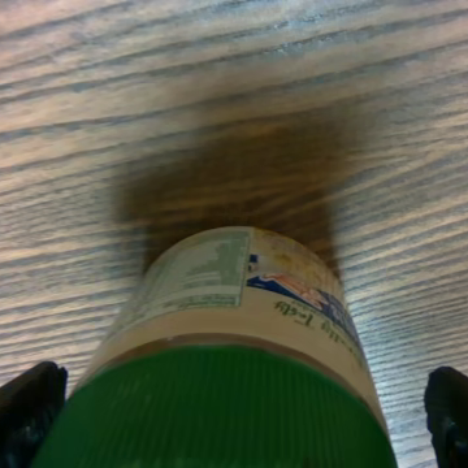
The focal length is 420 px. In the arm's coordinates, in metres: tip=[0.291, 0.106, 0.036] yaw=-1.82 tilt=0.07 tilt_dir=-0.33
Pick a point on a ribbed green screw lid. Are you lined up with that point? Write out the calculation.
Ribbed green screw lid: at (216, 407)
Spot straight below the gripper: (256, 295)
Offset right in the picture ≈ -0.006 m
Offset up in the picture ≈ 0.019 m (as if seen from straight overhead; perspective puts the point's pixel below the landing spot)
Picture right, in the arm's axes = (cos(yaw), sin(yaw)) = (cos(-1.82), sin(-1.82)) = (-0.247, -0.969)
Picture up, in the arm's axes = (-sin(yaw), cos(yaw)) = (0.969, -0.247)
Move = offset right × picture right + offset up × picture up = -0.006 × (-0.247, -0.969) + 0.019 × (0.969, -0.247) = (0.020, 0.001) m
Goal = tip + move = (0.291, 0.106) + (0.020, 0.001) = (0.311, 0.107) m
Distance to move = √(0.020² + 0.001²) = 0.02002 m
Lined up (within 0.02 m)? 0.02002 ≥ 0.02, so no
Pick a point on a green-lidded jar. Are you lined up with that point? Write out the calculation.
Green-lidded jar: at (228, 384)
Spot straight below the gripper: (256, 295)
Offset right in the picture ≈ -0.004 m
Offset up in the picture ≈ 0.021 m (as if seen from straight overhead; perspective puts the point's pixel below the landing spot)
Picture right, in the arm's axes = (cos(yaw), sin(yaw)) = (cos(-1.82), sin(-1.82)) = (-0.247, -0.969)
Picture up, in the arm's axes = (-sin(yaw), cos(yaw)) = (0.969, -0.247)
Move = offset right × picture right + offset up × picture up = -0.004 × (-0.247, -0.969) + 0.021 × (0.969, -0.247) = (0.021, -0.001) m
Goal = tip + move = (0.291, 0.106) + (0.021, -0.001) = (0.312, 0.105) m
Distance to move = √(0.021² + (-0.001)²) = 0.021 m
Lined up (within 0.02 m)? 0.021 ≥ 0.02, so no
